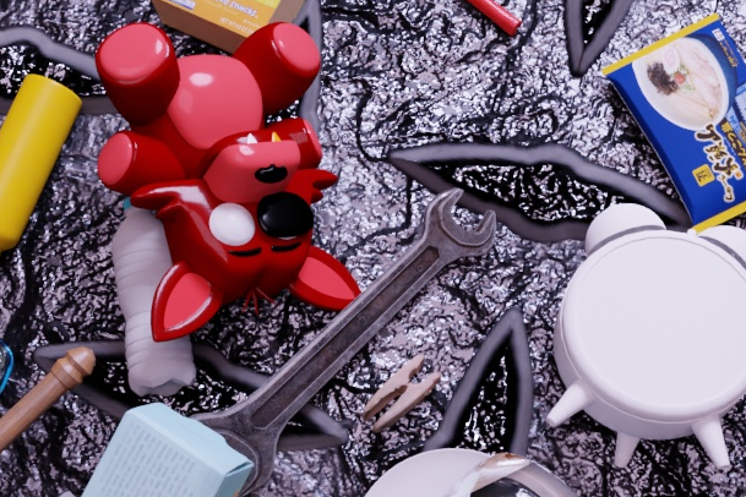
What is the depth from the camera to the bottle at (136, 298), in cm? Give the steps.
Opposite edges: (139, 208), (164, 396)
Actual size across the line of sight ≈ 12.8 cm
Size in the image = √((164 - 139)² + (396 - 208)²) = 190 px
Focal length ≈ 1120 px
Depth = focal length × actual size / size in the image = 1120 × 12.8 / 190 = 75.5 cm
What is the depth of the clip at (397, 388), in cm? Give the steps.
Opposite edges: (372, 430), (435, 371)
Actual size across the line of sight ≈ 5.7 cm
Size in the image = √((435 - 372)² + (430 - 371)²) = 86 px
Depth = focal length × actual size / size in the image = 1120 × 5.7 / 86 = 74.2 cm
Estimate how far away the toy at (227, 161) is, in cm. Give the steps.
Opposite edges: (155, 26), (155, 341)
Actual size across the line of sight ≈ 20.6 cm
Size in the image = 341 - 26 = 315 px
Depth = focal length × actual size / size in the image = 1120 × 20.6 / 315 = 73.2 cm
